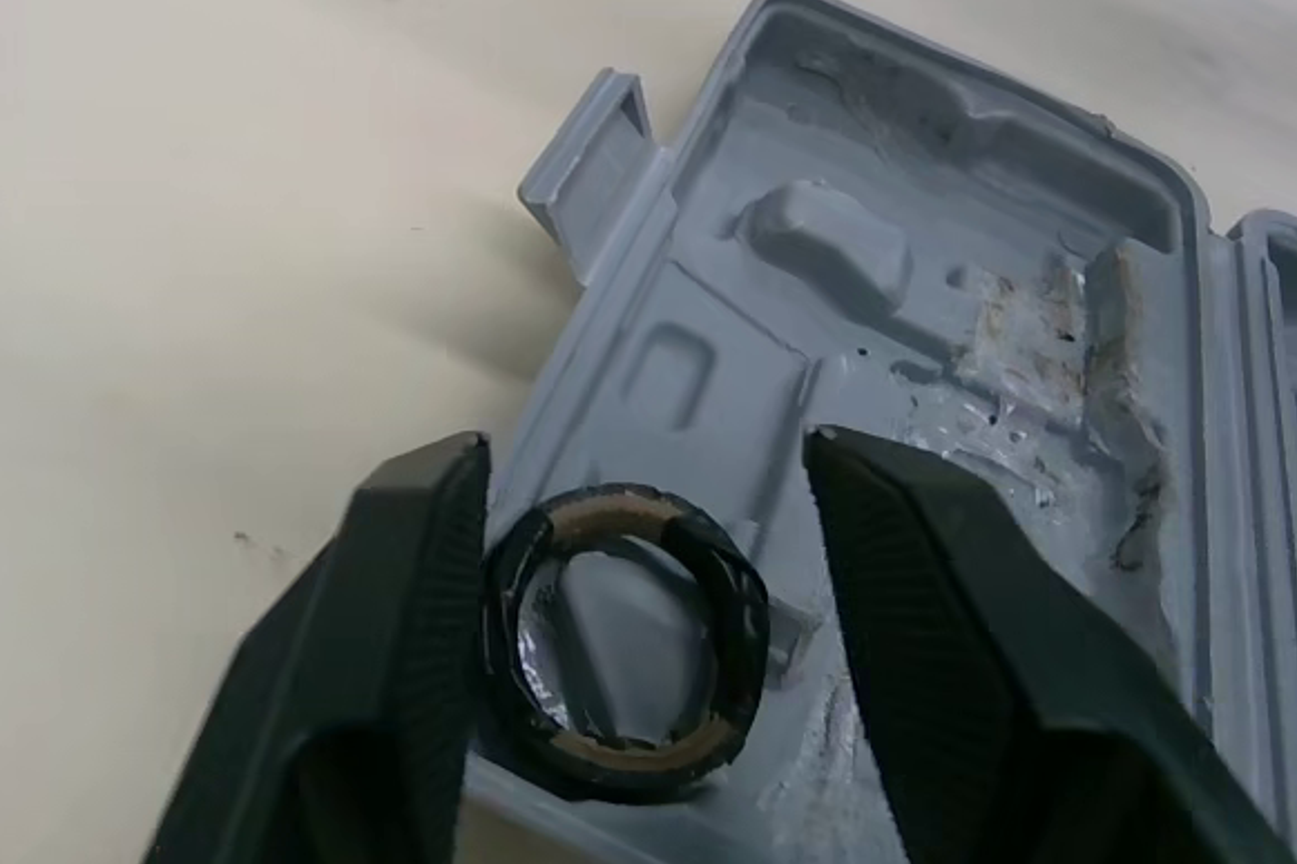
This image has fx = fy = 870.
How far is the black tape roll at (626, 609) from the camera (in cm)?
12.4
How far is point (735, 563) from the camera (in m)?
0.134
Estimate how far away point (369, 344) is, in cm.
16.5
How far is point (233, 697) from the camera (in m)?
0.067
